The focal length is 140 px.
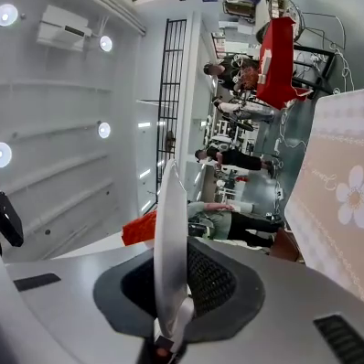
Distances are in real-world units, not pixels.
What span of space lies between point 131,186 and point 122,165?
3.608 feet

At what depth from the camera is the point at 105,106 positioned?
14.661 ft

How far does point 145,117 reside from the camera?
523.1 centimetres

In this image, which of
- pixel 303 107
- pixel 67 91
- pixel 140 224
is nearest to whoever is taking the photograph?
pixel 140 224

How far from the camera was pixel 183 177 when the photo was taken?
5.476 meters

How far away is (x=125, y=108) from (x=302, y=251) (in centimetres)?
609.0

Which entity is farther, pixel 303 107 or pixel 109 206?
pixel 109 206

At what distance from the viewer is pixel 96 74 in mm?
3540

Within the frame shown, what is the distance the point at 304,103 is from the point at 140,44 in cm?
582.2

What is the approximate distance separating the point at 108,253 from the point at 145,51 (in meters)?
6.280

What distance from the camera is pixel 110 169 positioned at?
5.599 metres

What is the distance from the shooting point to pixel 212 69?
160.4 cm

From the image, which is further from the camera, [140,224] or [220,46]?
[220,46]

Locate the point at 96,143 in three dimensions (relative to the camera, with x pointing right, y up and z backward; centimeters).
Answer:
(-330.6, 140.9, -469.6)

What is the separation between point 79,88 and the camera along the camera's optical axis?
336.3cm

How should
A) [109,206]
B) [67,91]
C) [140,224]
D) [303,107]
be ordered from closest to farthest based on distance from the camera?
[140,224]
[303,107]
[67,91]
[109,206]

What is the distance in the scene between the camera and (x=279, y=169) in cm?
215.5

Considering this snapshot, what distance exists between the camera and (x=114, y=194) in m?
6.192

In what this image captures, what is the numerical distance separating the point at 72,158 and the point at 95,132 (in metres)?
1.294

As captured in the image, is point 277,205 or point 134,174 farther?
point 134,174

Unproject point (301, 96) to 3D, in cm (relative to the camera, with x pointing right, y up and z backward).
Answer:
(104.1, 71.8, -83.0)

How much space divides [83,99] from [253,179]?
6.132m

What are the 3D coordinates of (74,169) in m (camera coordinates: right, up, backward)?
(-3.882, 0.375, -4.252)
